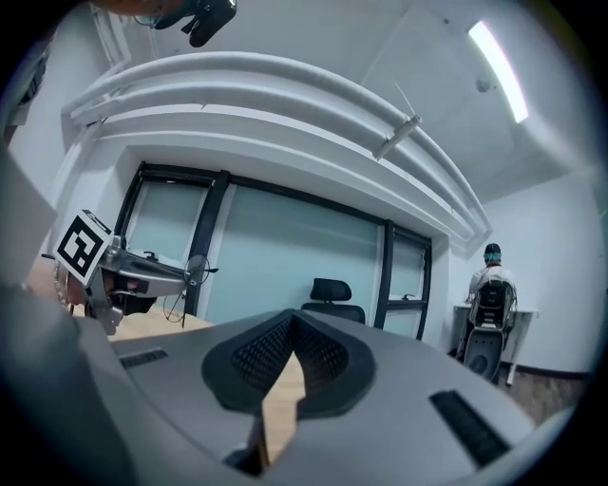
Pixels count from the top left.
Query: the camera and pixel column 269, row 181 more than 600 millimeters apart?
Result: Yes
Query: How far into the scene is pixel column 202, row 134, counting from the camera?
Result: Approx. 755 millimeters
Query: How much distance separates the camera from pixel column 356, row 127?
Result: Approx. 686 millimeters
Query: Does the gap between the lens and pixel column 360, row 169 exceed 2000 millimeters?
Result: No
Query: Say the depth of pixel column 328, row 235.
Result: Approx. 1232 millimeters
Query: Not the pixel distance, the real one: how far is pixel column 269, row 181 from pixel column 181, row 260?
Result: Approx. 925 millimeters
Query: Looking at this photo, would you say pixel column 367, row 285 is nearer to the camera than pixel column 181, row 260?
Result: No
